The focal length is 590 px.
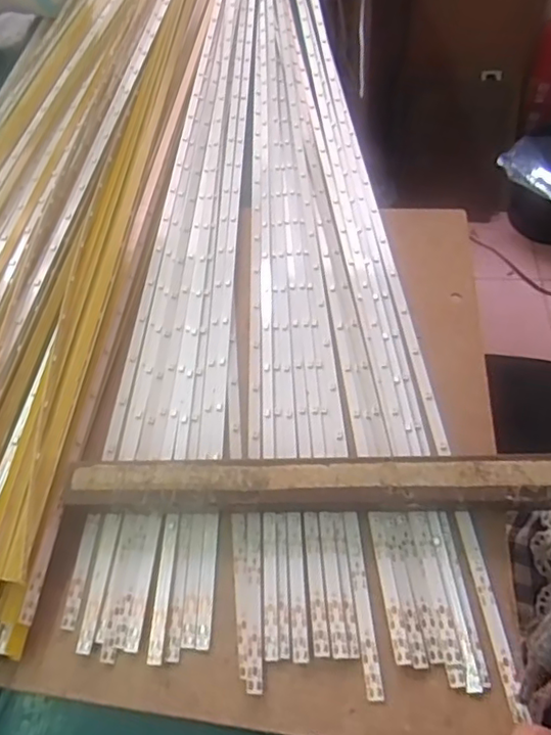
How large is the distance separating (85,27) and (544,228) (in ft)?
3.429

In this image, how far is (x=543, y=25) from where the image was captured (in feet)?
3.546

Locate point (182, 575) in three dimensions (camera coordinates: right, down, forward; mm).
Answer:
(-41, 87, 272)

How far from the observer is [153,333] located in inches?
12.88

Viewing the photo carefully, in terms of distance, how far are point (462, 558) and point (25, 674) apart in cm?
18.4

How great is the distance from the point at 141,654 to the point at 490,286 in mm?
1082

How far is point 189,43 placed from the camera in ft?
1.427

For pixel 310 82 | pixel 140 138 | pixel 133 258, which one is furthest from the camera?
pixel 310 82

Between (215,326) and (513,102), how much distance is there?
43.43 inches

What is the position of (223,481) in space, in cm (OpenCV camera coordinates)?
(-2.3, 4.8, 27.0)

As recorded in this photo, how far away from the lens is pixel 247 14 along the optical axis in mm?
462

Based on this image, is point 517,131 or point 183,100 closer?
point 183,100

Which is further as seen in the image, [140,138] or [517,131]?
[517,131]

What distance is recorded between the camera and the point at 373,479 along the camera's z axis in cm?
26.7

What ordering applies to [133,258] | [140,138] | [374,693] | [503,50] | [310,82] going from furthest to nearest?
[503,50] > [310,82] > [140,138] > [133,258] > [374,693]

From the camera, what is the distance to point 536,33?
1.087m

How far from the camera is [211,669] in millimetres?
256

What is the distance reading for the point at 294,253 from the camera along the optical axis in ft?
1.138

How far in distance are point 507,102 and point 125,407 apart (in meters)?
1.151

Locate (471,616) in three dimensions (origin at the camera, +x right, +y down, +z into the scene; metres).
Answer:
(0.076, 0.095, 0.258)

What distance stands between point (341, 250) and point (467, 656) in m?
0.202

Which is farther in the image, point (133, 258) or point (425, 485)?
point (133, 258)

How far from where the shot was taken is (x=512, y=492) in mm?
261
